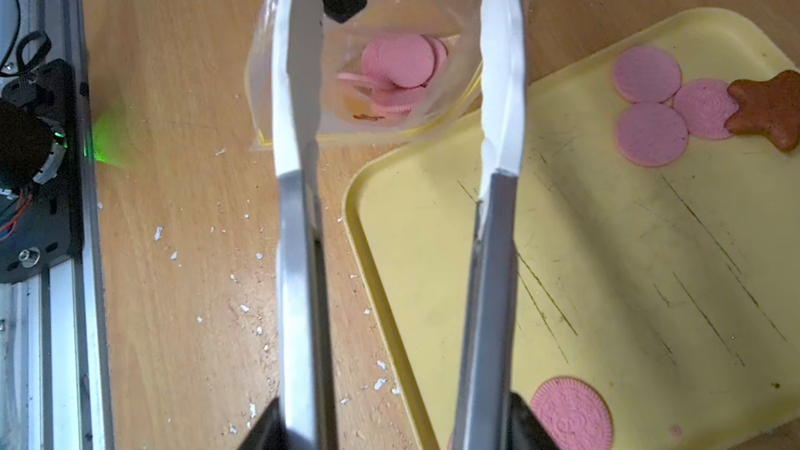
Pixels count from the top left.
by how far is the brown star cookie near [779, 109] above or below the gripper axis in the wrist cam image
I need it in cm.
up by 1.2 centimeters
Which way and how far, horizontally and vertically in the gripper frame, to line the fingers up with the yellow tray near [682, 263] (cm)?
right by 17.5 centimeters, then down by 6.3 centimeters
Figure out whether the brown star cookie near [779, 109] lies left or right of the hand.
right
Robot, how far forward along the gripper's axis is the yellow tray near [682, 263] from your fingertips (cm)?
about 13.9 centimeters
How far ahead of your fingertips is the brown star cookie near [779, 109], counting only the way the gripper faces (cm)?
about 18.2 centimeters
